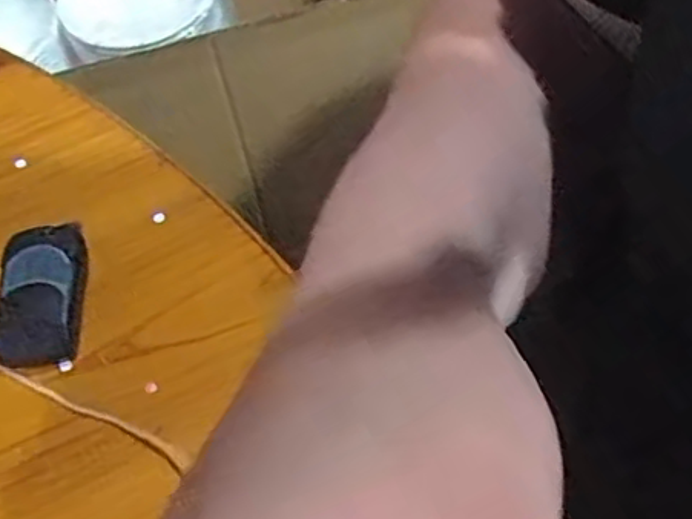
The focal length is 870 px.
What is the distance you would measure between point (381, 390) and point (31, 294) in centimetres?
23.6

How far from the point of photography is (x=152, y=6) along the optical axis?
1.023 m

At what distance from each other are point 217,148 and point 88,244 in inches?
9.07

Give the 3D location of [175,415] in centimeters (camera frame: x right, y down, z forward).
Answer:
(-6.7, 6.1, 34.5)

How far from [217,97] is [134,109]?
54 millimetres

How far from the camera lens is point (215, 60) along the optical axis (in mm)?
558

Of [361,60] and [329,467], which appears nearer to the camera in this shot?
[329,467]

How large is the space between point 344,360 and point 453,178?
0.111 metres

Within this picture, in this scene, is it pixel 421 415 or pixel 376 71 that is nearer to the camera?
pixel 421 415

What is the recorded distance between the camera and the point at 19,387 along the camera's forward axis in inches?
14.07

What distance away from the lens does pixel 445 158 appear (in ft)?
0.924

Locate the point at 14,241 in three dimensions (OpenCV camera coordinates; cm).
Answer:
(-14.2, -0.8, 37.9)

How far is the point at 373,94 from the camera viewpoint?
2.054 feet

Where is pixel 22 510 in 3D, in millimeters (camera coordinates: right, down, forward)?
(-122, 94, 332)

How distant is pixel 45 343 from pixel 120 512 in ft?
0.261

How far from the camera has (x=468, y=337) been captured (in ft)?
0.608

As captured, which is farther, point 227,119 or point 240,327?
point 227,119

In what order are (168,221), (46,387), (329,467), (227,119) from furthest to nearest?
(227,119)
(168,221)
(46,387)
(329,467)

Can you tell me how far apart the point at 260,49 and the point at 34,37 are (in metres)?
0.474

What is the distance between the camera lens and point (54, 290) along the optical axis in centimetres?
36.8

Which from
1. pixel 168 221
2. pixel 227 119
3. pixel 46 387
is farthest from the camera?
pixel 227 119

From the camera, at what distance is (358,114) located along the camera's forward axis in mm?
631

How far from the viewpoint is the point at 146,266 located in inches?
15.14
